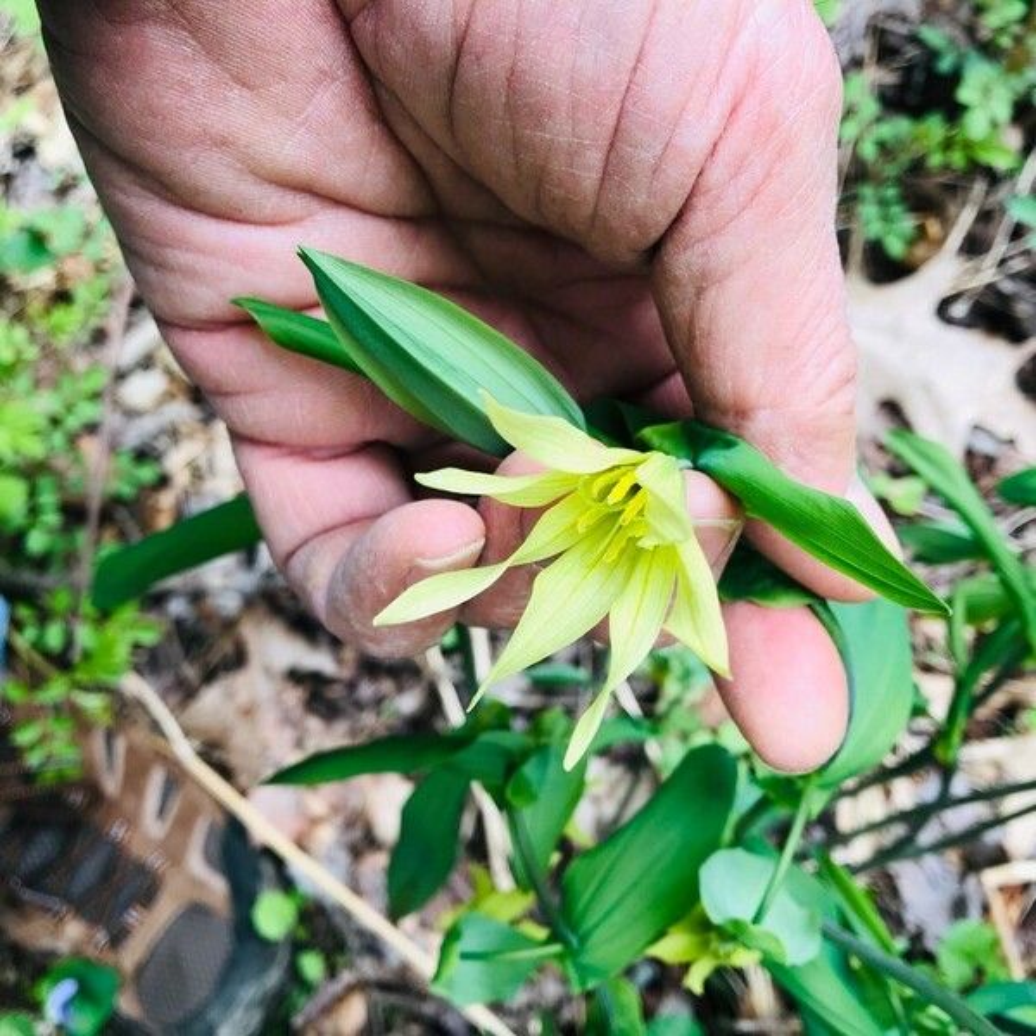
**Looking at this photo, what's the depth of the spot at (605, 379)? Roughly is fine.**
approx. 26 cm

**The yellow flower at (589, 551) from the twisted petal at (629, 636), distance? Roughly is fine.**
approx. 1 cm

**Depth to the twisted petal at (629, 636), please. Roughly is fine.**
approx. 20 cm

